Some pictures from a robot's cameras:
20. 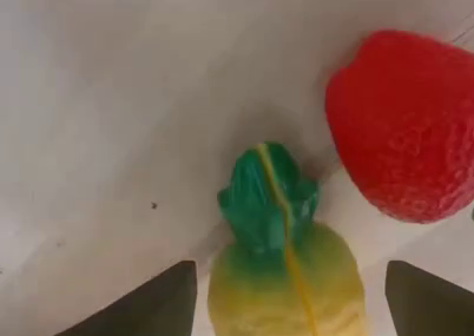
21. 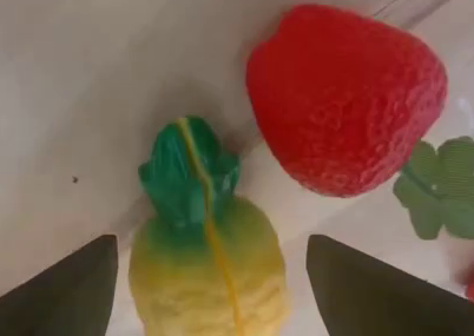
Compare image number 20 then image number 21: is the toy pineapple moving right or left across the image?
left
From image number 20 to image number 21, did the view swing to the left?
no
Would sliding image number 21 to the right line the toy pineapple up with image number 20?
yes
